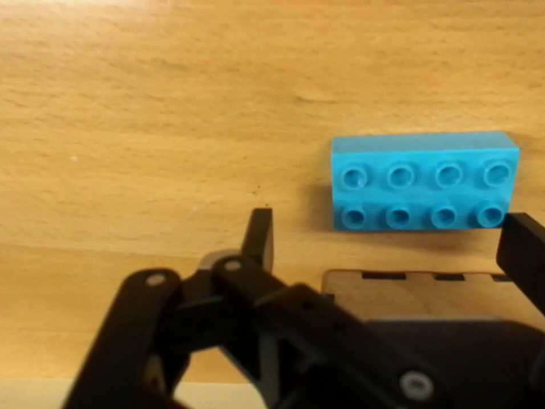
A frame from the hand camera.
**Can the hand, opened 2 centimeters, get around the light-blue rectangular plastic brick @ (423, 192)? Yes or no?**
No

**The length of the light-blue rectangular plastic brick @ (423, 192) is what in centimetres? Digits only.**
6.5

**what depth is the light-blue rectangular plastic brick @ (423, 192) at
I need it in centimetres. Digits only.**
15.6

